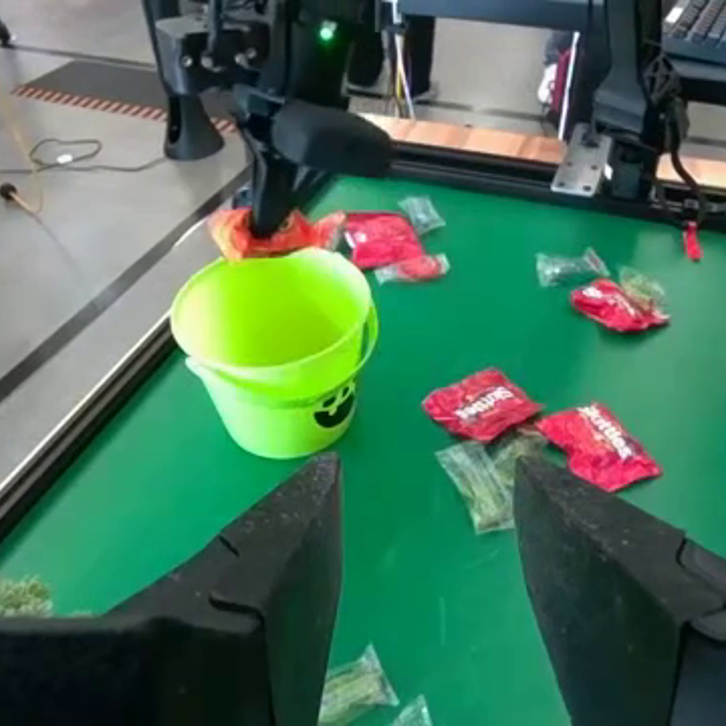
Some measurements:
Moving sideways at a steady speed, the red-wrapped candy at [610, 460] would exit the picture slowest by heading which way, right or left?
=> left
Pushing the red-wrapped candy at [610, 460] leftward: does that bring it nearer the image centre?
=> yes
